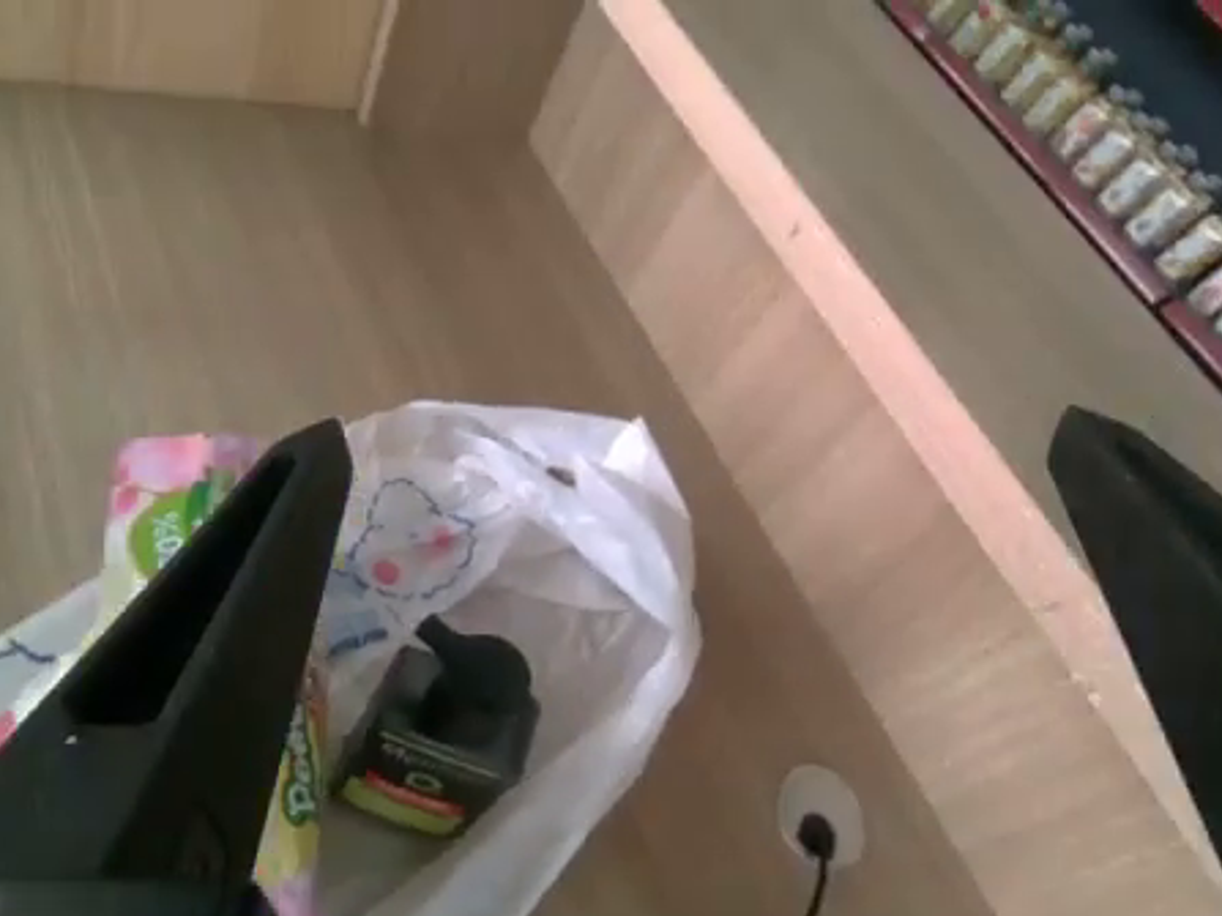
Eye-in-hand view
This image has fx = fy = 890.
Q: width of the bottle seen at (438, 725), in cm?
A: 6.0 cm
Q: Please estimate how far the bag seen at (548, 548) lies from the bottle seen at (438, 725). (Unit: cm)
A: 16.6 cm
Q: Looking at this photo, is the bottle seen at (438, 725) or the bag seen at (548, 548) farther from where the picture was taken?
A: the bag
